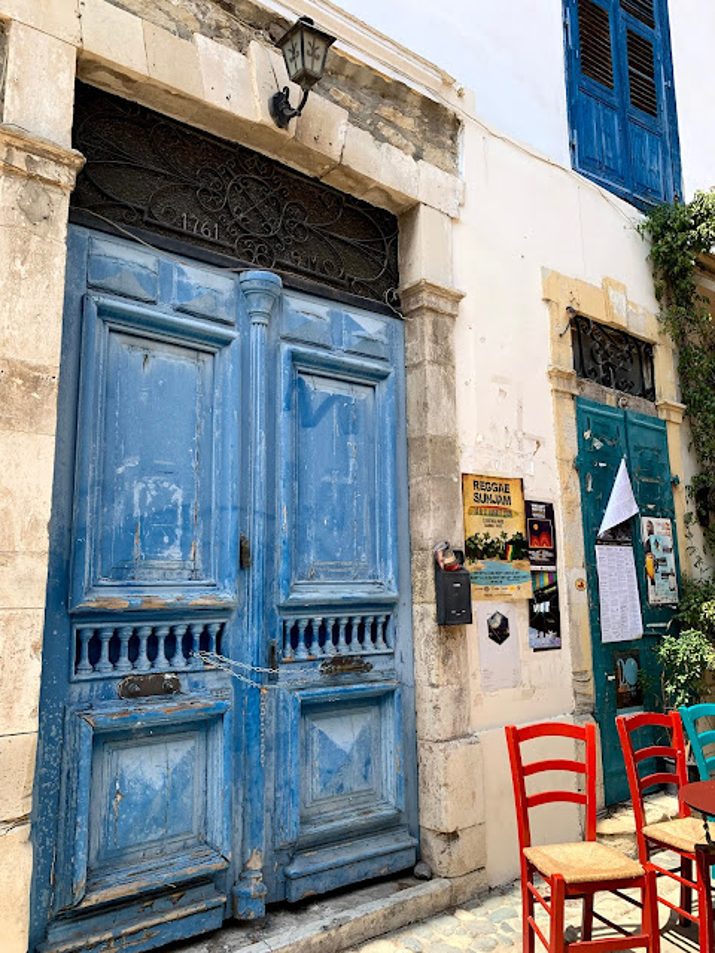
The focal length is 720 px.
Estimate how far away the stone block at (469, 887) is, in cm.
339.8
